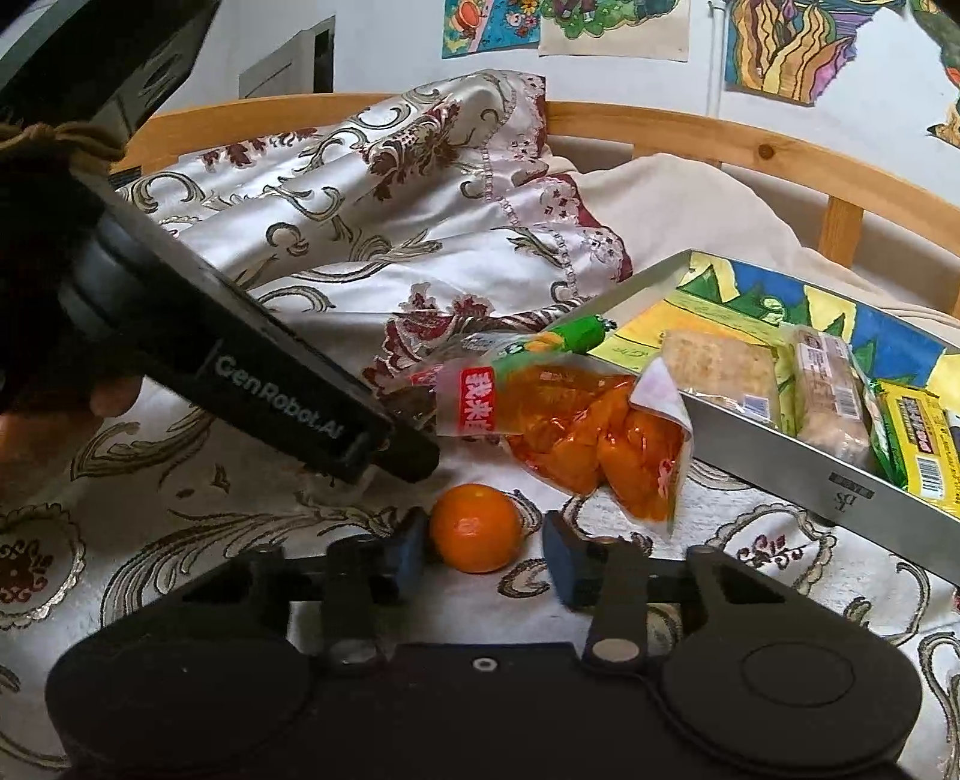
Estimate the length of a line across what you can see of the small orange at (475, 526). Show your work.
True span ≈ 3.3 cm
Endpoints: (467, 484), (485, 574)
Span in pixels = √((485 - 467)² + (574 - 484)²) = 92 px
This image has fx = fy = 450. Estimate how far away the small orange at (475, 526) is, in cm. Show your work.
Depth = focal length · true span / span in pixels = 450 · 3.3 / 92 = 16.1 cm
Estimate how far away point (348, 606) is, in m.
0.07
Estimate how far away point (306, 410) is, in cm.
9.0
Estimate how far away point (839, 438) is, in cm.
16.5
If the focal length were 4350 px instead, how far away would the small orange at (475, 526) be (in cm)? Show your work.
Depth = focal length · true span / span in pixels = 4350 · 3.3 / 92 = 156.0 cm
